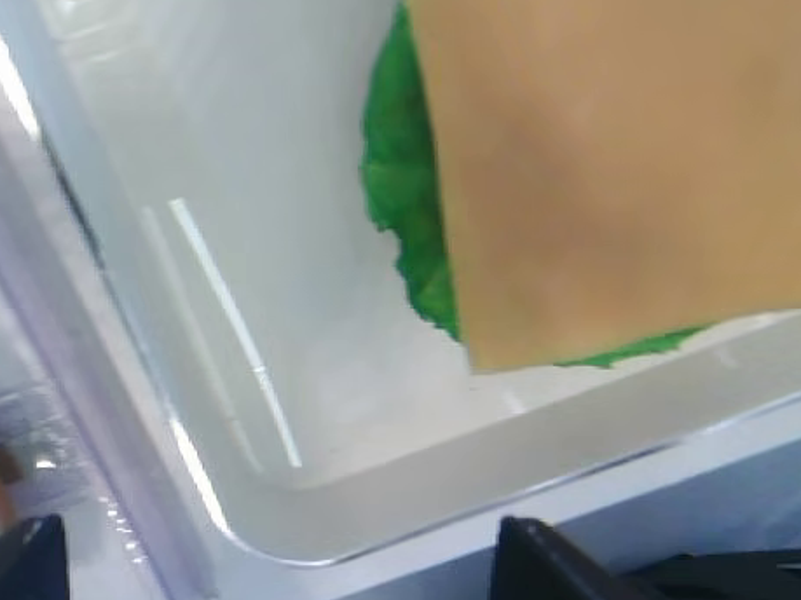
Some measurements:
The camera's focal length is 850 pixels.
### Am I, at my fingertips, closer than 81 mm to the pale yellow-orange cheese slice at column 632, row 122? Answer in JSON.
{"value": false}

